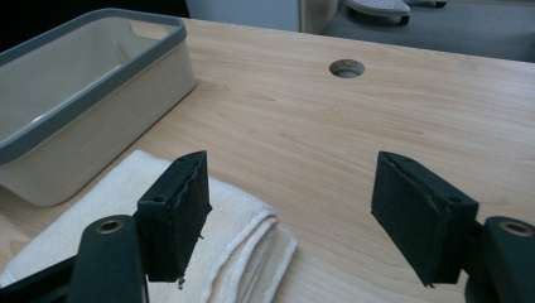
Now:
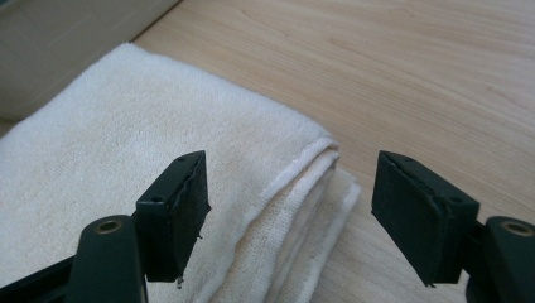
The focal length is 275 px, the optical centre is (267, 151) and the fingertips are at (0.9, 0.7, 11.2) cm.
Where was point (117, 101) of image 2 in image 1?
[134, 193]
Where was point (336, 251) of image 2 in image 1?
[285, 288]
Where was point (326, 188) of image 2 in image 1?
[271, 243]
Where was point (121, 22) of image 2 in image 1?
[130, 128]
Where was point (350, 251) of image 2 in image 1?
[294, 287]
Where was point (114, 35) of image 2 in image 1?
[123, 139]
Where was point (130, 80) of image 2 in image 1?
[143, 178]
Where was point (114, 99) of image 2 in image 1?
[132, 191]
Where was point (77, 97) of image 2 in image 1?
[107, 192]
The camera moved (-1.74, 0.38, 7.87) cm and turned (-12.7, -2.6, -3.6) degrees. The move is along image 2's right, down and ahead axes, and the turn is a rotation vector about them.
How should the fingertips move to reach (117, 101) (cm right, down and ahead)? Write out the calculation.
In image 1: (134, 193)
Lens distortion: small
With the camera's turn undone = (134, 193) rotated by (12.7, 2.6, 3.6) degrees = (149, 124)
Shift in x = 149 - 117 = 32 px
Pixels from centre = 149 - 267 = -118 px
Depth = (focal length · move right - pixels from centre · move ahead) / shift = (275 · (-1.74) - (-118) · 7.87) / 32 = (-478.5 - (-928.66)) / 32 = 450.16 / 32 = 14.1 cm
Right of the camera = (x - centre x) · depth / focal length = (117 - 267) · 14.1 / 275 = -7.7 cm
Down from the camera = (y - centre y) · depth / focal length = (101 - 151) · 14.1 / 275 = -2.6 cm
From the fingertips = (right, down, depth) - fingertips = (-7.7, -2.6, 14.1) - (0.9, 0.7, 11.2) = (-8.6, -3.3, 2.9) cm
Between the fingers? no
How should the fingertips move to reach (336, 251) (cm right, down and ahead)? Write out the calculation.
In image 1: (285, 288)
Lens distortion: small
With the camera's turn undone = (285, 288) rotated by (12.7, 2.6, 3.6) degrees = (290, 220)
Shift in x = 290 - 336 = -46 px
Pixels from centre = 290 - 267 = 23 px
Depth = (focal length · move right - pixels from centre · move ahead) / shift = (275 · (-1.74) - 23 · 7.87) / (-46) = (-478.5 - 181.01) / (-46) = -659.51 / (-46) = 14.3 cm
Right of the camera = (x - centre x) · depth / focal length = (336 - 267) · 14.3 / 275 = 3.6 cm
Down from the camera = (y - centre y) · depth / focal length = (251 - 151) · 14.3 / 275 = 5.2 cm
From the fingertips = (right, down, depth) - fingertips = (3.6, 5.2, 14.3) - (0.9, 0.7, 11.2) = (2.7, 4.5, 3.1) cm
Between the fingers? no
